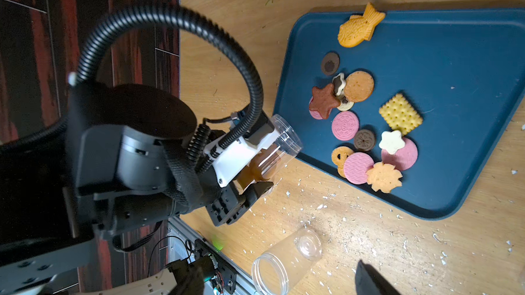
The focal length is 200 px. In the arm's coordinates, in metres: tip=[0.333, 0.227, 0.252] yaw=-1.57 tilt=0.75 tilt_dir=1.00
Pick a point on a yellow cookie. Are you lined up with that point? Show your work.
Yellow cookie: pixel (397, 111)
Going straight down, the gripper lands at: (381, 192)
Gap right in the image ≈ 0.014 m
Gap up in the image ≈ 0.103 m
Image right, in the arm's axes = (cos(yaw), sin(yaw)) = (cos(-1.57), sin(-1.57)) = (0.001, -1.000)
Image up, in the arm's axes = (-sin(yaw), cos(yaw)) = (1.000, 0.001)
Move = gap right * image right + gap up * image up = 0.014 * (0.001, -1.000) + 0.103 * (1.000, 0.001) = (0.103, -0.014) m
Target = tip + move = (0.333, 0.227) + (0.103, -0.014) = (0.436, 0.213) m
Length of the move = sqrt(0.103^2 + (-0.014)^2) = 0.104 m
Lined up (within 0.02 m)? 0.104 >= 0.02, so no
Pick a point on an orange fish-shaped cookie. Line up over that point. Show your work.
Orange fish-shaped cookie: pixel (356, 30)
Going straight down, the gripper lands at: (381, 192)
Gap right in the image ≈ -0.038 m
Gap up in the image ≈ 0.208 m
Image right, in the arm's axes = (cos(yaw), sin(yaw)) = (cos(-1.57), sin(-1.57)) = (0.001, -1.000)
Image up, in the arm's axes = (-sin(yaw), cos(yaw)) = (1.000, 0.001)
Move = gap right * image right + gap up * image up = -0.038 * (0.001, -1.000) + 0.208 * (1.000, 0.001) = (0.208, 0.038) m
Target = tip + move = (0.333, 0.227) + (0.208, 0.038) = (0.541, 0.265) m
Length of the move = sqrt(0.208^2 + 0.038^2) = 0.211 m
Lined up already (within 0.02 m)? 0.211 >= 0.02, so no
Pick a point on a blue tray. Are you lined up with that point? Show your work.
Blue tray: pixel (462, 60)
Going straight down, the gripper lands at: (381, 192)
Gap right in the image ≈ 0.074 m
Gap up in the image ≈ 0.151 m
Image right, in the arm's axes = (cos(yaw), sin(yaw)) = (cos(-1.57), sin(-1.57)) = (0.001, -1.000)
Image up, in the arm's axes = (-sin(yaw), cos(yaw)) = (1.000, 0.001)
Move = gap right * image right + gap up * image up = 0.074 * (0.001, -1.000) + 0.151 * (1.000, 0.001) = (0.151, -0.074) m
Target = tip + move = (0.333, 0.227) + (0.151, -0.074) = (0.484, 0.153) m
Length of the move = sqrt(0.151^2 + (-0.074)^2) = 0.168 m
Lined up (within 0.02 m)? 0.168 >= 0.02, so no
